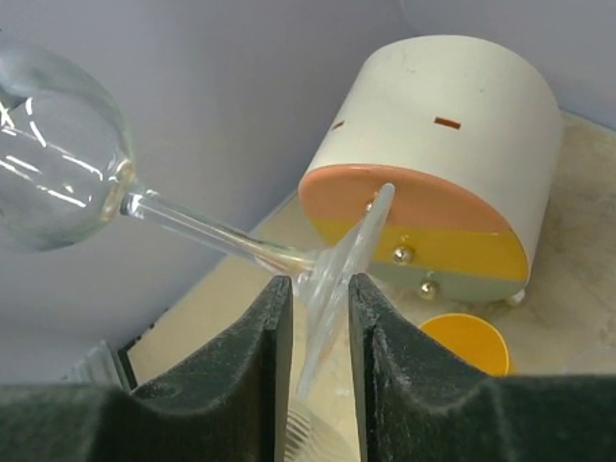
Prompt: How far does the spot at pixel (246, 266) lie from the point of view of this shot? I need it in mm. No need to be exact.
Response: 835 mm.

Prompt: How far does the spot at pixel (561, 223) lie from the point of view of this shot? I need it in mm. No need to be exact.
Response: 606 mm.

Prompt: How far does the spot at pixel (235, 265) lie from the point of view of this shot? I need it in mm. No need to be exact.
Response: 851 mm.

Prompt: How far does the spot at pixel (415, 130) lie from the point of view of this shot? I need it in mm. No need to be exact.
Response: 450 mm.

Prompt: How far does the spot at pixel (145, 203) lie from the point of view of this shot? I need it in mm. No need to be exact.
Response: 177 mm.

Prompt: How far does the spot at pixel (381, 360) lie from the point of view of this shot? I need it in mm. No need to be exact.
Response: 87 mm.

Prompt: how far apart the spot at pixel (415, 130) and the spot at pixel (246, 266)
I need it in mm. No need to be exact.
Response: 452 mm.

